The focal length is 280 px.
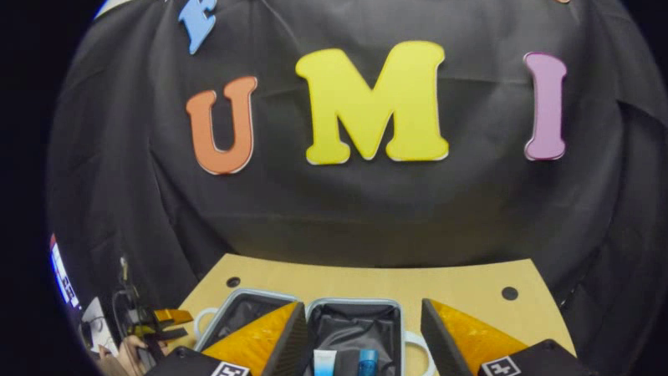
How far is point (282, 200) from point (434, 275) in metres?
0.509

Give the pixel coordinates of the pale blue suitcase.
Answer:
[407, 360]

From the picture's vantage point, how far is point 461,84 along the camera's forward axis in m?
0.590

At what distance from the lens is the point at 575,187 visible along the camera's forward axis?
588 millimetres

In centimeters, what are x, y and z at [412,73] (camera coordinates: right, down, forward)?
(18.6, -32.7, 61.2)

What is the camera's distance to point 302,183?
76.3 centimetres

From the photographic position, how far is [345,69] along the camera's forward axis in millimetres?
645

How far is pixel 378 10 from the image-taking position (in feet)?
1.895

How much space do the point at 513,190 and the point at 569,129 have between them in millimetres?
276

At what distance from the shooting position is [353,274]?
31.07 inches

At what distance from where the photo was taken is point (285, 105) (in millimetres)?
707

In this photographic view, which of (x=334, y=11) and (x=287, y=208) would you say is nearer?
(x=334, y=11)

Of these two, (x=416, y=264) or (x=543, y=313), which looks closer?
(x=543, y=313)

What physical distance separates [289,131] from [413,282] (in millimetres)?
585

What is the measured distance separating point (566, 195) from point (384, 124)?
59.6cm

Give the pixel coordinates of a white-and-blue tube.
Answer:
[324, 372]

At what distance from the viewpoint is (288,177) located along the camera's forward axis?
769 millimetres

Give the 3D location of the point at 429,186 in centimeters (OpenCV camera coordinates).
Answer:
(24.8, -0.8, 68.9)

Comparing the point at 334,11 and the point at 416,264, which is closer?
the point at 334,11
